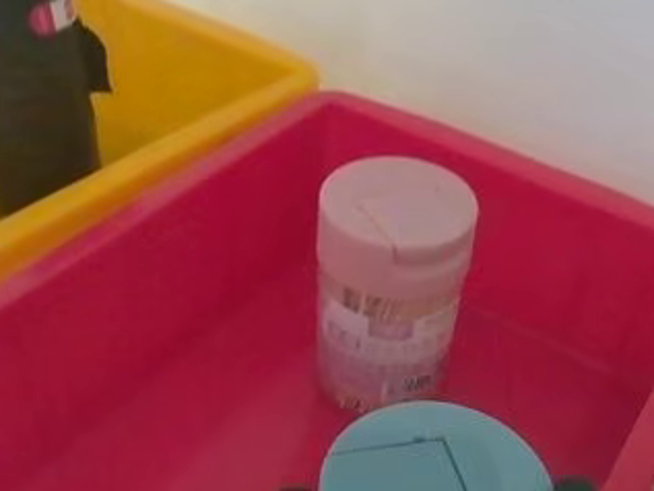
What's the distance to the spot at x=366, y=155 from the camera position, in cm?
31.7 centimeters
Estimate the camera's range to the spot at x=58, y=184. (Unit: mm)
352 millimeters
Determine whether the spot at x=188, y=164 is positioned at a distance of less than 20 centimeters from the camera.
no
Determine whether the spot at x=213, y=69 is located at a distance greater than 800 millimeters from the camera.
no
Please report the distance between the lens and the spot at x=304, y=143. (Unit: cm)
31.6 centimeters
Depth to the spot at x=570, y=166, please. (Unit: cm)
35.8 centimeters
